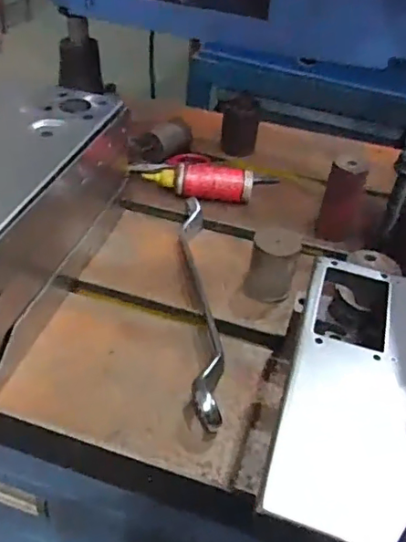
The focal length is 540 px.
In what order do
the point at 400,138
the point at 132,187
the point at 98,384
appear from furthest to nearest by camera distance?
the point at 400,138
the point at 132,187
the point at 98,384

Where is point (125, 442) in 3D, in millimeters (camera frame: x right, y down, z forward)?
(-61, 134, 431)

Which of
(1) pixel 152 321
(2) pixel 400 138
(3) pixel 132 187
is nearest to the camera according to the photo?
(1) pixel 152 321

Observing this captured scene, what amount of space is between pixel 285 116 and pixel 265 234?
3.087 feet

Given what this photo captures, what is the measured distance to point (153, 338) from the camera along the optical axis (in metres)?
0.502

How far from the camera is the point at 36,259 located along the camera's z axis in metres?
0.514

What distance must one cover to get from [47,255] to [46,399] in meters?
0.141

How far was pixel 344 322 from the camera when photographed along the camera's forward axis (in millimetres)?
454

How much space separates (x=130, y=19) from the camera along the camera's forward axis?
26.83 inches

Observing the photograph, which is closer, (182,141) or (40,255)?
(40,255)

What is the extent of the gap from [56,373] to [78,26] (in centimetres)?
52.6

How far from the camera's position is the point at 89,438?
43.2 cm

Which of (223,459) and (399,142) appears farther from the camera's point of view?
(399,142)

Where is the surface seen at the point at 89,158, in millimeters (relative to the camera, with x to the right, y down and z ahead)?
(-110, -109, 520)

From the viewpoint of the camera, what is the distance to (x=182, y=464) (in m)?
0.419

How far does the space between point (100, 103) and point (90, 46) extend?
0.940 ft

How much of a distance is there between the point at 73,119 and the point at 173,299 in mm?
200

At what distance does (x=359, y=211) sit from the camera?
637 mm

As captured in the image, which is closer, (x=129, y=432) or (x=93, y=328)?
(x=129, y=432)

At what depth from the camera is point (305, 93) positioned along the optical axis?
52.54 inches

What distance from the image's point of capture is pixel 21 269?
508 millimetres

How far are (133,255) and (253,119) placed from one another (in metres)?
0.277

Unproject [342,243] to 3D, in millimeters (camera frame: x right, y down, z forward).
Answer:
(164, -33, 647)
